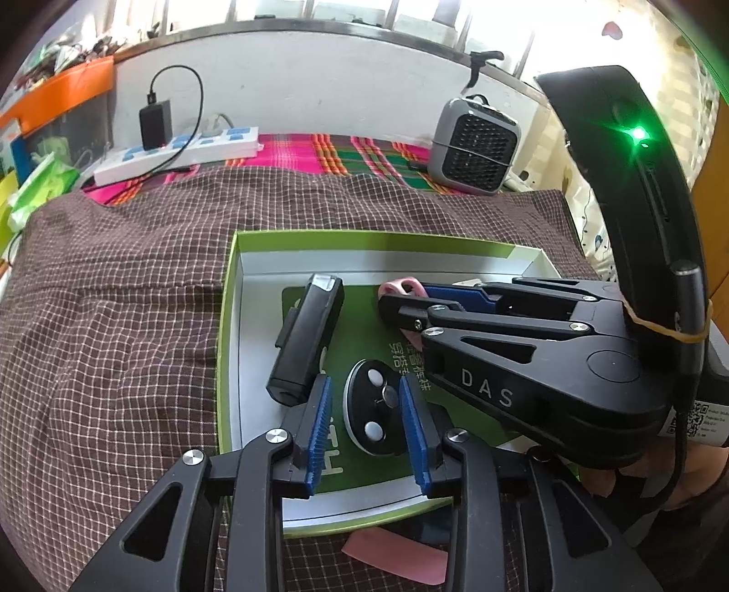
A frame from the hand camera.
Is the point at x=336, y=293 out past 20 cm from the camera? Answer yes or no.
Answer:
No.
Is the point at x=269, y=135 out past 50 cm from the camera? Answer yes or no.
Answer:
No.
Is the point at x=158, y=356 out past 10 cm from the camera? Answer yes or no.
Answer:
Yes.
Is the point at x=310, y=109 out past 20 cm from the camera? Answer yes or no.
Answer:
Yes.
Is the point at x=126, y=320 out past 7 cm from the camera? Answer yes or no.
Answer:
Yes.
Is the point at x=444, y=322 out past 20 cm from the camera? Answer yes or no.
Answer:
No.
